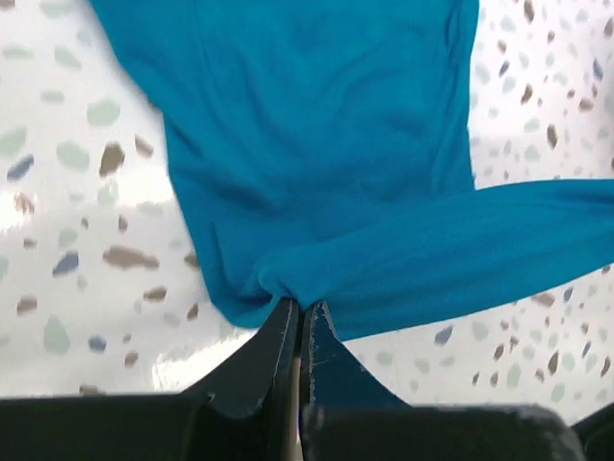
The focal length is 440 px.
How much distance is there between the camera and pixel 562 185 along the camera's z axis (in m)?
0.203

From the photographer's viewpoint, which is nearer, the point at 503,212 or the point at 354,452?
the point at 354,452

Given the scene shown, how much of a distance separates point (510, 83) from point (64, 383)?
41.0 centimetres

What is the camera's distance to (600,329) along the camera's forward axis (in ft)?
1.366

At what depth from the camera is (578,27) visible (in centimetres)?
42.7

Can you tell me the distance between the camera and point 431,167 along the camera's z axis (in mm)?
347

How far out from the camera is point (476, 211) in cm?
18.5

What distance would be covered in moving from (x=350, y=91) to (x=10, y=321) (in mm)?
256

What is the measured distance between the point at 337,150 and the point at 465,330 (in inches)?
7.11

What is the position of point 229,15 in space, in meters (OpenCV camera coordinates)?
(-0.051, -0.142, 0.295)

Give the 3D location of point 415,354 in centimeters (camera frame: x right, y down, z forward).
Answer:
(8.4, 9.6, 33.7)

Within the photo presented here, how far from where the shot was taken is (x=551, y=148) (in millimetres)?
404

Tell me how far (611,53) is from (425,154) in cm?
27.5

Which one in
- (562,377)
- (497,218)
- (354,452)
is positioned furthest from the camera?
(562,377)

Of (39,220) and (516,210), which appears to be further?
(39,220)

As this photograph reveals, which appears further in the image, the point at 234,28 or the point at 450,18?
the point at 450,18

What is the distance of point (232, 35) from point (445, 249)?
0.208 m

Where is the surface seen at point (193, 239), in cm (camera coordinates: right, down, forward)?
(-7.0, 0.5, 27.9)

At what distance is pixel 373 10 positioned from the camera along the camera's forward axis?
0.337 metres

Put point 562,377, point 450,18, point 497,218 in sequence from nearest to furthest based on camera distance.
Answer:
point 497,218, point 450,18, point 562,377

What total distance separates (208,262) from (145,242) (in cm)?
3.9

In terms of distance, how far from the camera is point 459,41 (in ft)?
1.190

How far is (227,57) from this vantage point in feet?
0.959
